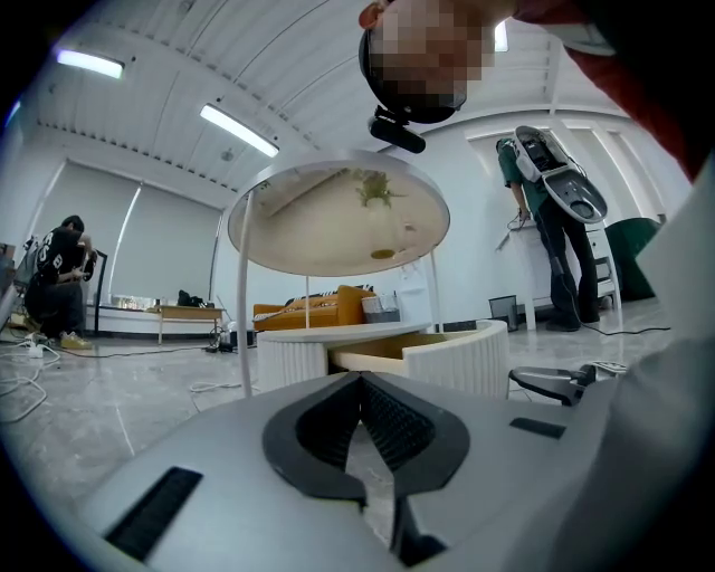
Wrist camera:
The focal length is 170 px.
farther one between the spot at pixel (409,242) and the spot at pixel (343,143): The spot at pixel (343,143).
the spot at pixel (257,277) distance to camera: 331cm.
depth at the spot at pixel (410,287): 159cm.
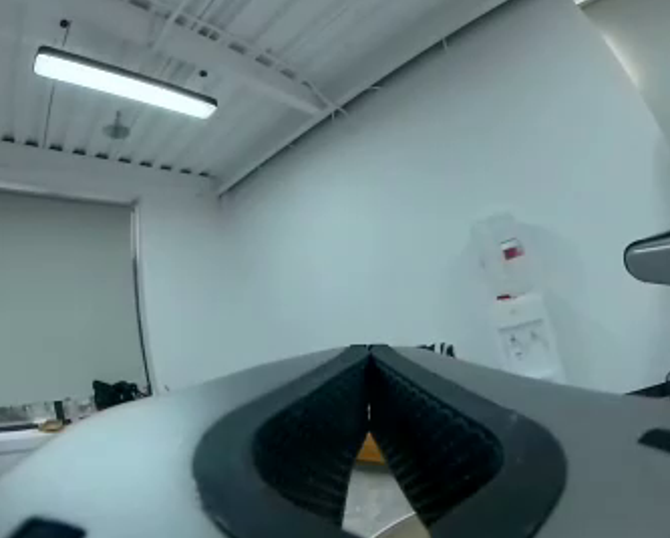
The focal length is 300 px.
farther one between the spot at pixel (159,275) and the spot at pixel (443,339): The spot at pixel (159,275).
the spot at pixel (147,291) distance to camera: 308cm.
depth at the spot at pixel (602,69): 118cm.
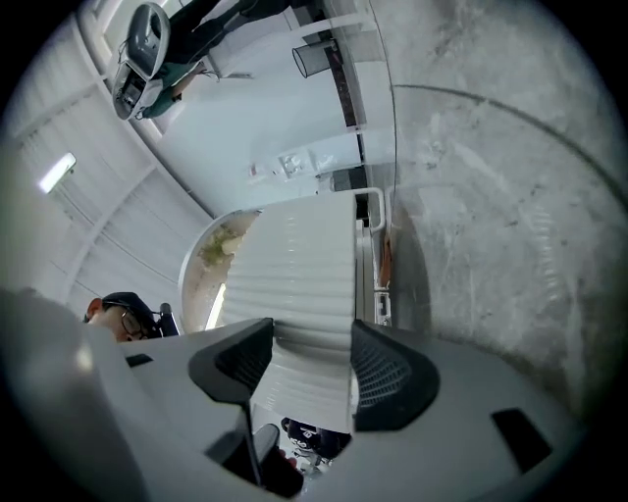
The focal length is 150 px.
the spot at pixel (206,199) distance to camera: 227cm.
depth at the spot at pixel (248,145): 145cm.
